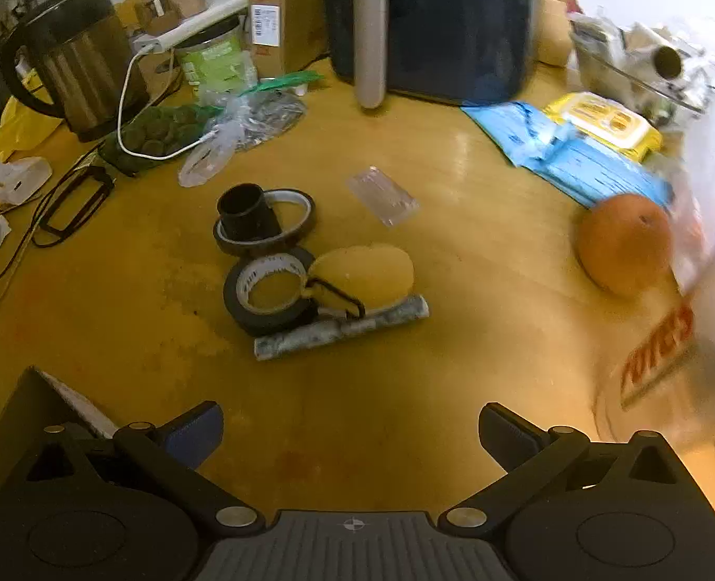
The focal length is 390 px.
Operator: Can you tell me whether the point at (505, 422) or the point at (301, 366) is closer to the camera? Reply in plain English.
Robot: In this photo, of the point at (505, 422) and the point at (301, 366), the one closer to the camera is the point at (505, 422).
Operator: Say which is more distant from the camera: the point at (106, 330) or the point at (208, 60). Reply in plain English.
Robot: Measured from the camera, the farther of the point at (106, 330) and the point at (208, 60) is the point at (208, 60).
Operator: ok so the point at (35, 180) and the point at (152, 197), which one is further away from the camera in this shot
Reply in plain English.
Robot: Of the point at (35, 180) and the point at (152, 197), the more distant from the viewpoint is the point at (35, 180).
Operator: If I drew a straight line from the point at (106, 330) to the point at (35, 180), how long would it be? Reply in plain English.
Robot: distance from the point at (106, 330) to the point at (35, 180) is roughly 0.391 meters
